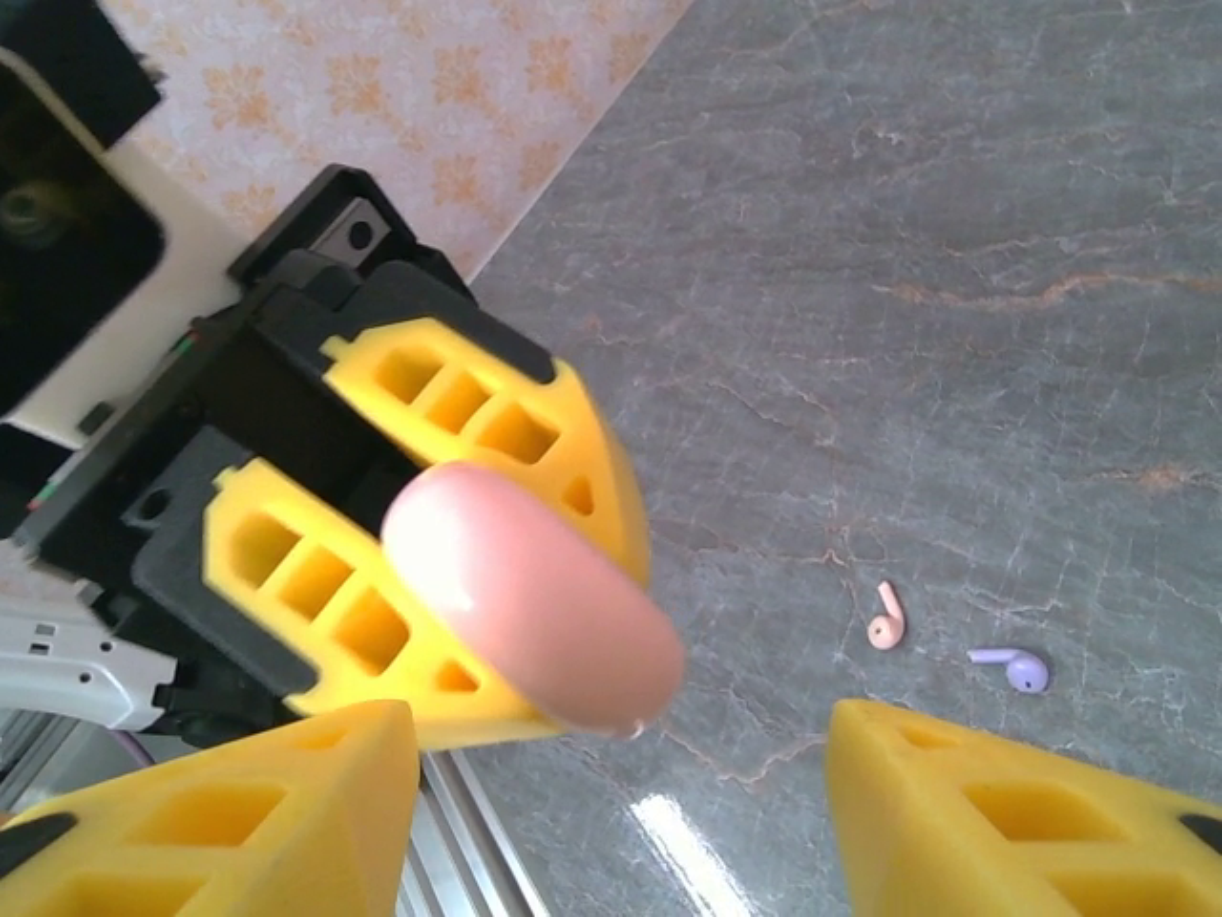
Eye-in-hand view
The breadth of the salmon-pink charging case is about 2 centimeters.
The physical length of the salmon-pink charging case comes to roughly 5 centimeters.
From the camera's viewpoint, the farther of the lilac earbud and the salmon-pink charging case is the lilac earbud.
